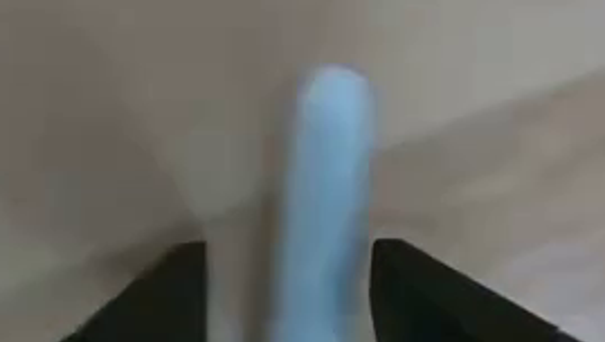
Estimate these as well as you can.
The white-bodied marker at pixel <309, 246> — depth? Report lengths in cm.
Answer: 11.1
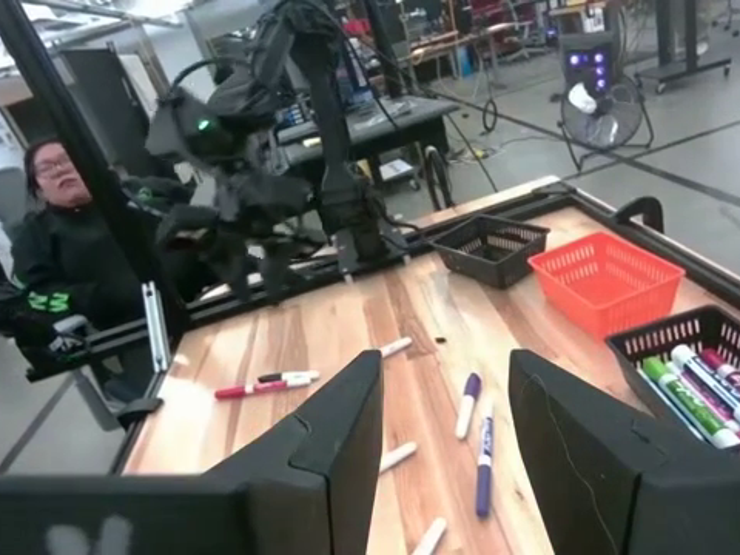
The surface at <631, 500> — depth? Report lengths in cm.
Answer: 5.9
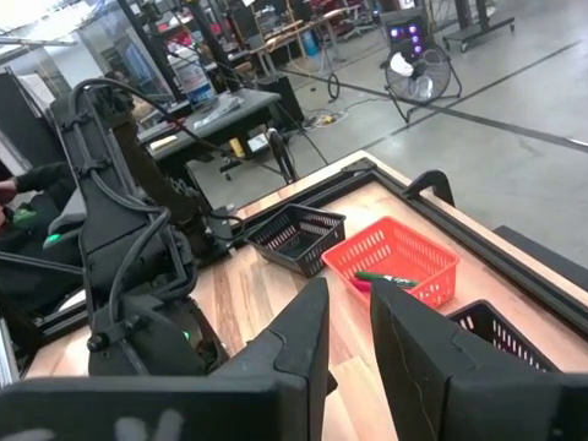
The surface at <239, 214> — depth? Report lengths in cm.
Answer: 87.8
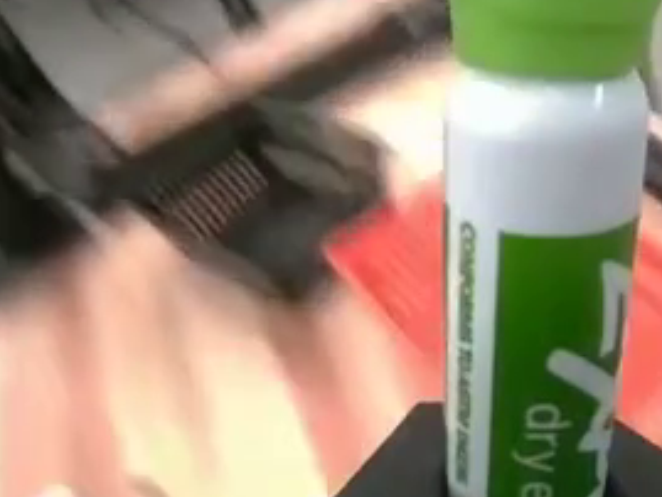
The green marker at pixel <542, 242> — depth? Report lengths in cm.
Answer: 6.1
